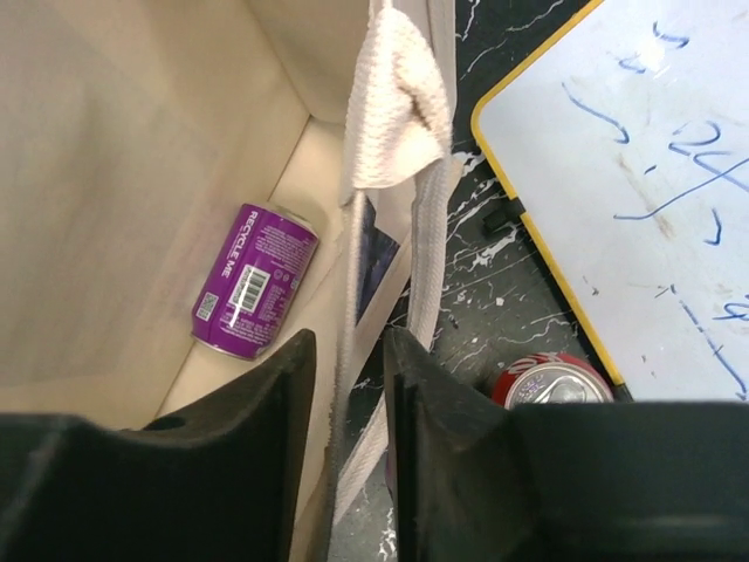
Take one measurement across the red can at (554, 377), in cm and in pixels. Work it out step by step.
Actual size: about 5.3 cm
Opposite edges: (495, 382), (599, 375)
Size in the image = sqrt((599 - 495)^2 + (382 - 375)^2) = 104 px
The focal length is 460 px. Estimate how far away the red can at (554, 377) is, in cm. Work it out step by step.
Depth = focal length * actual size / size in the image = 460 * 5.3 / 104 = 23.4 cm
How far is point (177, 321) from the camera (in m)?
0.353
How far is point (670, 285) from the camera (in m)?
0.287
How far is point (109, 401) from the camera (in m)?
0.315
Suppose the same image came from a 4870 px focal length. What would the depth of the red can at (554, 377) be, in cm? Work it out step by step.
Depth = focal length * actual size / size in the image = 4870 * 5.3 / 104 = 248.2 cm
